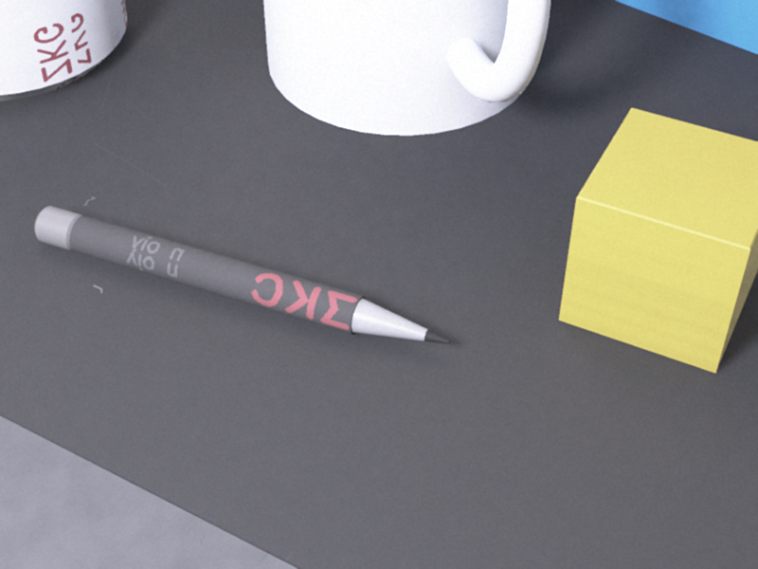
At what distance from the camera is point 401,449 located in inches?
10.25

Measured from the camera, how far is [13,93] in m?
0.349

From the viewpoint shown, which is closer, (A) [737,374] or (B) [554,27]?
(A) [737,374]

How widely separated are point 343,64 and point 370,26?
0.016 m

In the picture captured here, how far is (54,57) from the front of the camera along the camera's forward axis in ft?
1.140

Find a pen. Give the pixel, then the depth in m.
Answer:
(225, 276), 0.288 m

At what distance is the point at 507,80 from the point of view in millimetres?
300

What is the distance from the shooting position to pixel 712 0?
0.376 meters

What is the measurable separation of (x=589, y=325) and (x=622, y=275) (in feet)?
0.063

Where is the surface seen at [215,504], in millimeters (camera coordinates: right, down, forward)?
(-34, 46, 250)

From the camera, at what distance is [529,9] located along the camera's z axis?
0.282 meters

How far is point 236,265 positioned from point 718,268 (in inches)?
4.41

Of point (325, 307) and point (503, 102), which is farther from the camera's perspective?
point (503, 102)

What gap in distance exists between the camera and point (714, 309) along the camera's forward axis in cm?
26.5

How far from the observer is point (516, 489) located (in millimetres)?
252

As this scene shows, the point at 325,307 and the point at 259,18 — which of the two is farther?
the point at 259,18

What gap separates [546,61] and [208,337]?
0.496 ft

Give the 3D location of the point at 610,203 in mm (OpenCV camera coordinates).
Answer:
(50, -18, 261)
